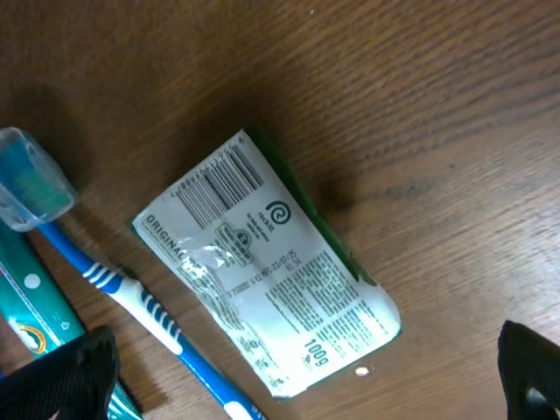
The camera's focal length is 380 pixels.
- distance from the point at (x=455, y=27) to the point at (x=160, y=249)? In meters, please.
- 0.122 meters
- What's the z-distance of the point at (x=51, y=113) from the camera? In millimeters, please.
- 150 millimeters
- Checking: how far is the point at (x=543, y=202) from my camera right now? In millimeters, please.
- 132 millimeters
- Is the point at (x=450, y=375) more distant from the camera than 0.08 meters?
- yep
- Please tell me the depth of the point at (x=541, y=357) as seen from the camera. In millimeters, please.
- 76 millimeters
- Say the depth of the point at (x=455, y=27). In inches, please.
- 4.8 inches
